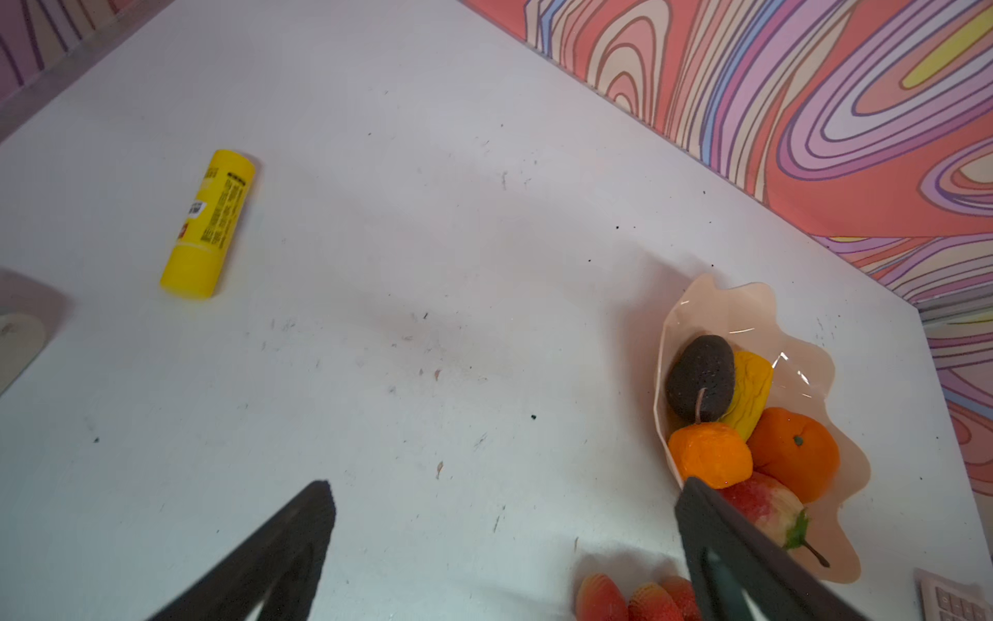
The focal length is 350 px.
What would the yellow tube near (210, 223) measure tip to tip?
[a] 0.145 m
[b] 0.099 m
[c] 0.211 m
[b]

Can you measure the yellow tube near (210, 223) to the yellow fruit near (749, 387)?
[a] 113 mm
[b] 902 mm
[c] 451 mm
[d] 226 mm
[c]

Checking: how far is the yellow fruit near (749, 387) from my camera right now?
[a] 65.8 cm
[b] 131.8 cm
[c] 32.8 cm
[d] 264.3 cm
[c]

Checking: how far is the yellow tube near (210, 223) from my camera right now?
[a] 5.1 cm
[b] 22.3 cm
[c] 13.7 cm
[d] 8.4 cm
[b]

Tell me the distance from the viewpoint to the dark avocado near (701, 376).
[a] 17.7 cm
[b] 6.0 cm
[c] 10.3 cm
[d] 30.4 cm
[d]

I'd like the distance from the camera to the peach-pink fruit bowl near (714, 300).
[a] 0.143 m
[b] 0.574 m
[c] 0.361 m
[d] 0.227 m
[c]

